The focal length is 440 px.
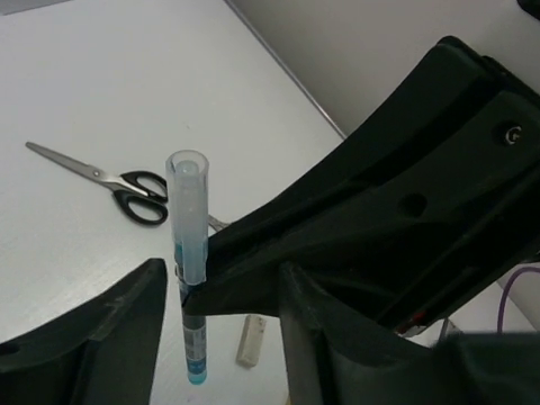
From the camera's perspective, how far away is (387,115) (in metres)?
0.154

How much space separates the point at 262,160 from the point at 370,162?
474 millimetres

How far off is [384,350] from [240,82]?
635mm

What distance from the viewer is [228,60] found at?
676 mm

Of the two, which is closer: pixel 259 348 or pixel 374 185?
pixel 374 185

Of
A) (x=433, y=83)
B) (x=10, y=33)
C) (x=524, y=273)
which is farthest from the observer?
(x=524, y=273)

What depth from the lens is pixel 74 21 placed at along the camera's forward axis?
522mm

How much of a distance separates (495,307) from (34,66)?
0.822 meters

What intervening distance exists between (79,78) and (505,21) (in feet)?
1.499

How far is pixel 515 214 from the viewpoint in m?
0.151

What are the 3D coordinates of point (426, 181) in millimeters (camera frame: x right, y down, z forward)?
(48, -6, 140)

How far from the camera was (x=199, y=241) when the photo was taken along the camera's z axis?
135mm

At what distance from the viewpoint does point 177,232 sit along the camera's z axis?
0.131m

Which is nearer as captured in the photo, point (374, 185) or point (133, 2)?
point (374, 185)

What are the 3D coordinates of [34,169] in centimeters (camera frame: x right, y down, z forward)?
(-22.7, -3.2, 40.8)

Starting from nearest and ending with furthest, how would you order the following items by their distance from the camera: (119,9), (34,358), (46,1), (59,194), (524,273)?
(34,358), (59,194), (46,1), (119,9), (524,273)

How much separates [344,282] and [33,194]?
1.134 feet

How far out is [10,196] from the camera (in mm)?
383

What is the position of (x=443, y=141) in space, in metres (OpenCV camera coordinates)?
(0.057, -0.020, 0.149)

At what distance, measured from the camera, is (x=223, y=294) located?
147mm

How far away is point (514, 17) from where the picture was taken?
147mm

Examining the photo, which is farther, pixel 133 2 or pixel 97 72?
pixel 133 2
